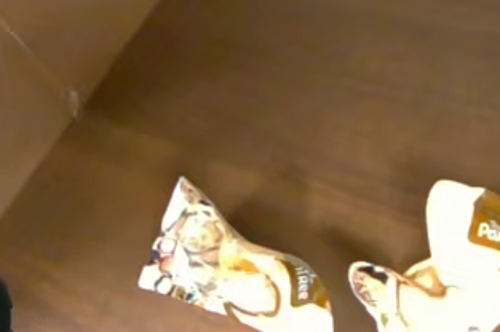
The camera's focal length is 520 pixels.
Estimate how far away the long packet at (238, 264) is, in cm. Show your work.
True size ≈ 17.9 cm
Edge pixels: (161, 232), (327, 302)
Size in pixels = √((327 - 161)² + (302 - 232)²) = 180 px
Depth = focal length × true size / size in pixels = 520 × 17.9 / 180 = 51.7 cm
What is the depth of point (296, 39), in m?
0.70
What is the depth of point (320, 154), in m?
0.60
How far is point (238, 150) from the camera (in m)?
0.62
